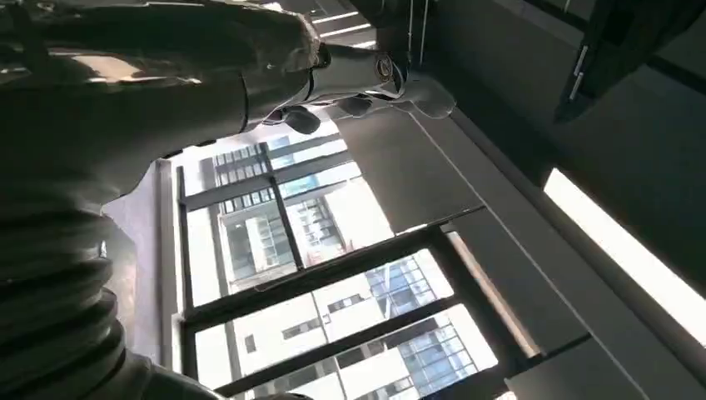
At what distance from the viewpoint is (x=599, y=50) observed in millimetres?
638
